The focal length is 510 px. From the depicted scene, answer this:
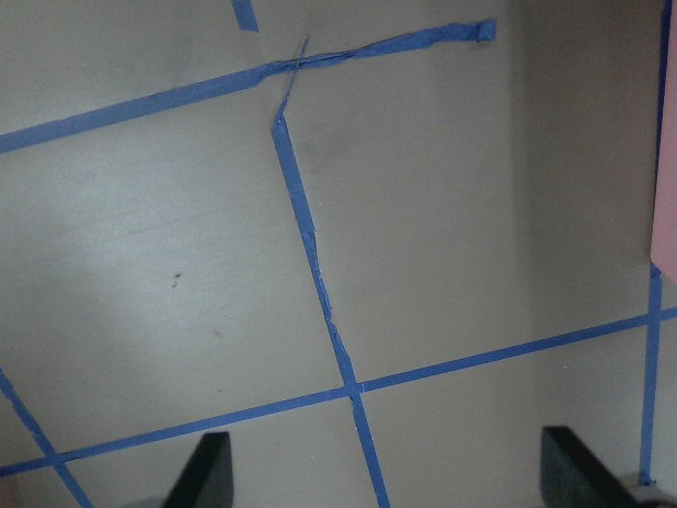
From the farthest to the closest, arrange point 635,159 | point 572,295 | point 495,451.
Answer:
point 495,451 → point 572,295 → point 635,159

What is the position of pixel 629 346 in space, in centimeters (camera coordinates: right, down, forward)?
(22.5, 7.1, 38.9)

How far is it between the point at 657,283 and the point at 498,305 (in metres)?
0.117

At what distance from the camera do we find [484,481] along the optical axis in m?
0.440

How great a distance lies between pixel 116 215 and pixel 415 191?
0.189 m

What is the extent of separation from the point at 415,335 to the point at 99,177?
236mm

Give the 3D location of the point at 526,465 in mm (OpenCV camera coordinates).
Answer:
(162, 183, 435)

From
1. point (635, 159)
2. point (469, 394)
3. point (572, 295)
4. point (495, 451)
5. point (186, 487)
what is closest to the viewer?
point (186, 487)

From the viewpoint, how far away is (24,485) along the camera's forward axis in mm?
410

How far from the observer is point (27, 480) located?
16.05 inches

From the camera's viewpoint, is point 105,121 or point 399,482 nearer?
point 105,121

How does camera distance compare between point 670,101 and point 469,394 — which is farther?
point 469,394

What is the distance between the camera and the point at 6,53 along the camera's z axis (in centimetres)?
27.8

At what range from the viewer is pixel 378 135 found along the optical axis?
31.0 cm

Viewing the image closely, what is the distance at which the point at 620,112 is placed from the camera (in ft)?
1.025

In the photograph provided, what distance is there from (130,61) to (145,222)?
0.095 m

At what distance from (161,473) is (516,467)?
29.8cm

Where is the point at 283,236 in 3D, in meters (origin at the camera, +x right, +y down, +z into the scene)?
(-0.036, -0.011, 0.334)

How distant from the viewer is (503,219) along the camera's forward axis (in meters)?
0.338

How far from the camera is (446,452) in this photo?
423mm

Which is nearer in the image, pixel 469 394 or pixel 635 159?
pixel 635 159

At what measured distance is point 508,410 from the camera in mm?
408

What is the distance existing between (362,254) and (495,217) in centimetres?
9.2
